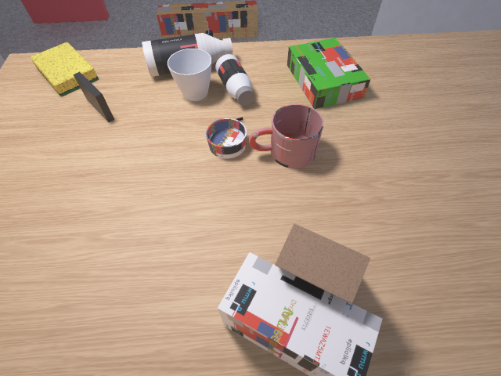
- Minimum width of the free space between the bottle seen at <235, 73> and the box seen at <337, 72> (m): 0.090
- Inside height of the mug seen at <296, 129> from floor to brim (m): 0.057
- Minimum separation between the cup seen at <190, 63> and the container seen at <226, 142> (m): 0.078
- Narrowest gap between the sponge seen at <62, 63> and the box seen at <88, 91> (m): 0.040
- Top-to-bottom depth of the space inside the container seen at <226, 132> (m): 0.020
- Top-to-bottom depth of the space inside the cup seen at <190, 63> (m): 0.061
